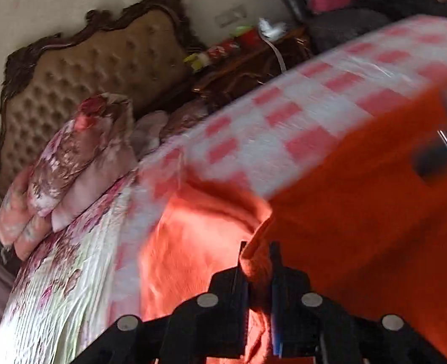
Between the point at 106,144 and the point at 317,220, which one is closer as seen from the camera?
the point at 317,220

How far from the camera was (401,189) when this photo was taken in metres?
0.19

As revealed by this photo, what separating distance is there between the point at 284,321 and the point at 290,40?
1193 millimetres

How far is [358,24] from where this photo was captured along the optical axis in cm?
62.8

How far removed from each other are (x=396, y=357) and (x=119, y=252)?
0.42 metres

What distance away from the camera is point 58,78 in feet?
4.40

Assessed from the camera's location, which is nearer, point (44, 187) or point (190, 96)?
point (44, 187)

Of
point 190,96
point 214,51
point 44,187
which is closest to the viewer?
point 44,187

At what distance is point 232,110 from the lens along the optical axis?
1.812ft

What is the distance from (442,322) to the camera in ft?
0.34

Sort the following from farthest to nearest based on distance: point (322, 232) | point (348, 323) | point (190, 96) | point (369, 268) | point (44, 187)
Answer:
point (190, 96) > point (44, 187) > point (322, 232) > point (369, 268) > point (348, 323)

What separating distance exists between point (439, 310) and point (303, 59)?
46.08 inches

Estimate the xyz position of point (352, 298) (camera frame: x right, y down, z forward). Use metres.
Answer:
(0.089, 0.083, 0.155)

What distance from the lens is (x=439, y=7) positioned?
1.567 feet

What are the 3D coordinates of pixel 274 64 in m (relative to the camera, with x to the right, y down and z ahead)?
(0.213, -0.520, 1.059)

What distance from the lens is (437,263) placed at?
131 mm

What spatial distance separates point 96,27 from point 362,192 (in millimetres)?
1626

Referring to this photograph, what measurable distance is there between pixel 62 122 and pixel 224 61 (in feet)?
3.85

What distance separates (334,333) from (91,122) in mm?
1121

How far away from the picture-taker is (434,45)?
0.30m

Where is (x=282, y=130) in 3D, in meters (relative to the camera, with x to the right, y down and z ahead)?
(0.086, -0.077, 0.372)

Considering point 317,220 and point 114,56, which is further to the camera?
point 114,56

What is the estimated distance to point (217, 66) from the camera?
1192mm
